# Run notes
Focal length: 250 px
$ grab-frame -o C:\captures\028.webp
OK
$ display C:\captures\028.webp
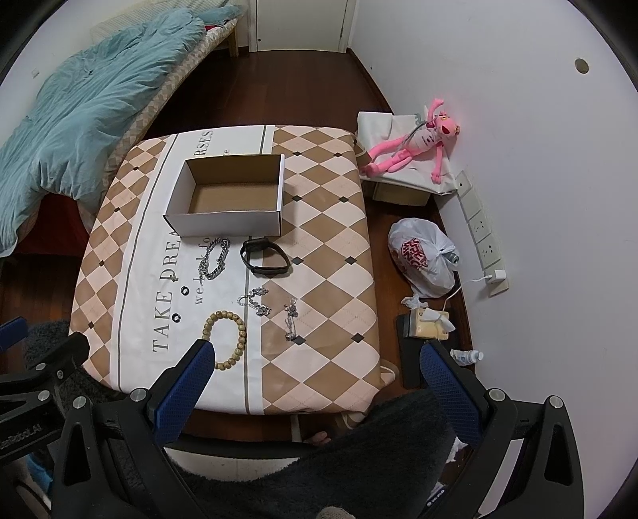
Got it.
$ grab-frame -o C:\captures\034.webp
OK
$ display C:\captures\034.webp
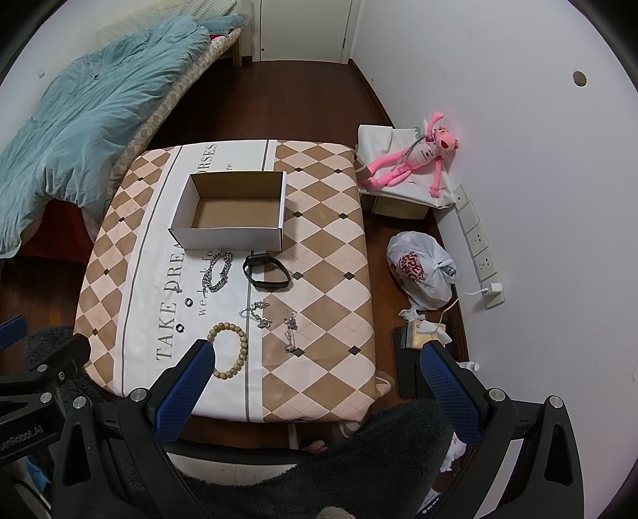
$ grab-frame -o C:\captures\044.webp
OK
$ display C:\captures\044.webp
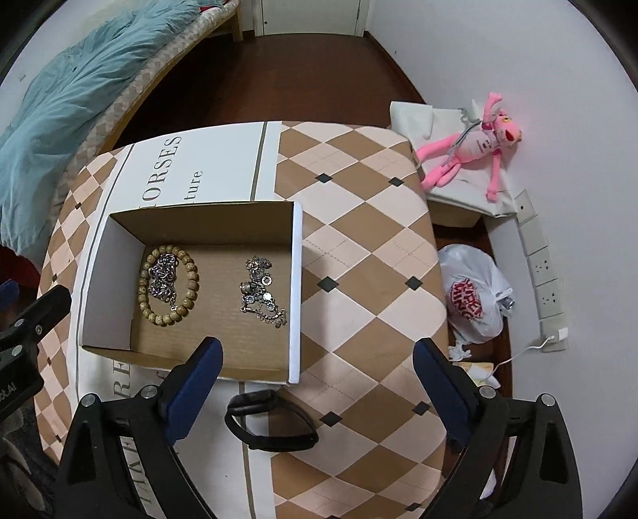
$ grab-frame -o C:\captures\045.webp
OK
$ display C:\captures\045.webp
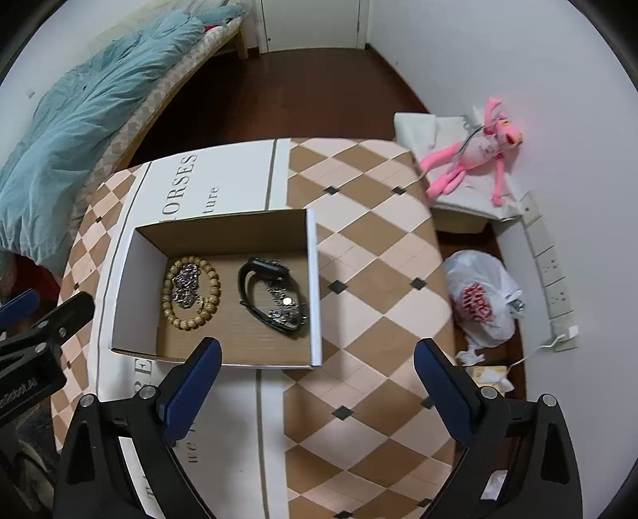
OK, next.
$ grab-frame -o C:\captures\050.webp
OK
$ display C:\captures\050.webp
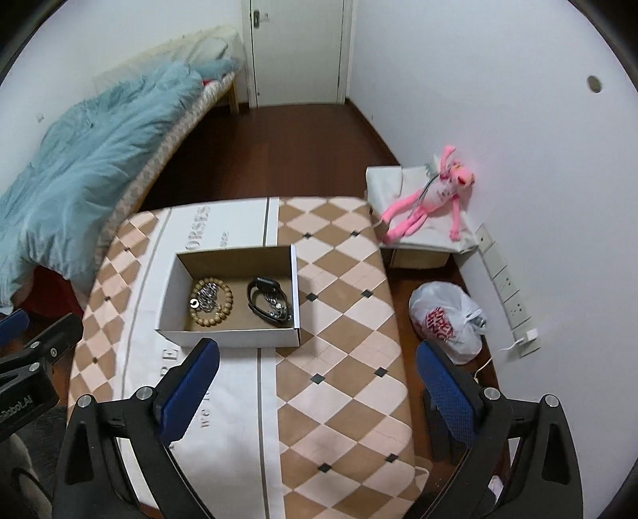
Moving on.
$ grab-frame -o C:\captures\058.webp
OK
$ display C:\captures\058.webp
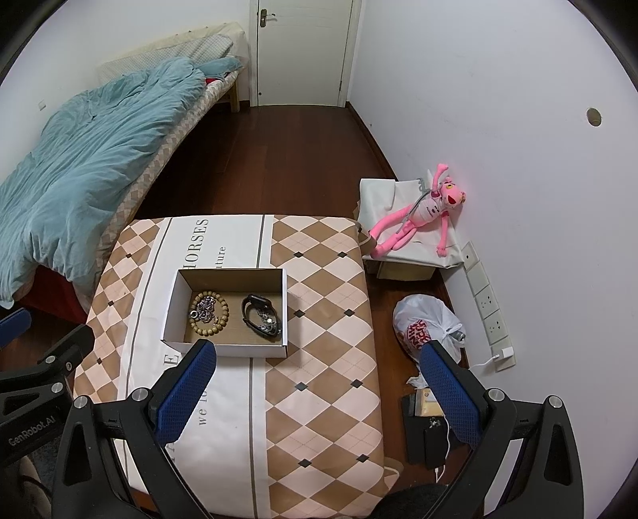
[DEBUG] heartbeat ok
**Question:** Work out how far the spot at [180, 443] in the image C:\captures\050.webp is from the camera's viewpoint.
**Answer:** 23 cm

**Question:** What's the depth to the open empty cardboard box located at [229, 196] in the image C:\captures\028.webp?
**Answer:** 41 cm

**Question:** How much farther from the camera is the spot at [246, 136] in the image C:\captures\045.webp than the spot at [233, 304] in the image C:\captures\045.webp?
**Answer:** 74 cm

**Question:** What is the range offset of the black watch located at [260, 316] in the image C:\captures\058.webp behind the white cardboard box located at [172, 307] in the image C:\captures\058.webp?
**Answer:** 7 cm

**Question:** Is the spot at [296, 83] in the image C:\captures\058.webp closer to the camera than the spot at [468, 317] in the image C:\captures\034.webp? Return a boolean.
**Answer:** false

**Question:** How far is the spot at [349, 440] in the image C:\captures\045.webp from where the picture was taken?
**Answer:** 18 cm

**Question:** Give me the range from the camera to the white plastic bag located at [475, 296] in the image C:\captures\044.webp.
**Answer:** 49 cm

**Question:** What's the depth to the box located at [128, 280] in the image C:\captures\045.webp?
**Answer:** 18 cm

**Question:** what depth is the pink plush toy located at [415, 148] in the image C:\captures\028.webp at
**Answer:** 80 cm

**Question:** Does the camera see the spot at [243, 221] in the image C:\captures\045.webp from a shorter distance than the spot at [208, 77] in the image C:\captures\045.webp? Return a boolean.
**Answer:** true

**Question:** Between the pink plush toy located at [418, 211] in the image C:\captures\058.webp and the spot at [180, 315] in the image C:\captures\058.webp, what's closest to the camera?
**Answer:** the spot at [180, 315] in the image C:\captures\058.webp

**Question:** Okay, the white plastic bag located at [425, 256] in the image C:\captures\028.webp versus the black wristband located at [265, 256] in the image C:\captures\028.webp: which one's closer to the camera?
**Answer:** the black wristband

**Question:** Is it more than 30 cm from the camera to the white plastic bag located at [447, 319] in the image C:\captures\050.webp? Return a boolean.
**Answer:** true

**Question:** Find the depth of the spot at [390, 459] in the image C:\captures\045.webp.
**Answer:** 17 cm

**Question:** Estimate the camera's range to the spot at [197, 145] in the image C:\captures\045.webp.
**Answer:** 97 cm

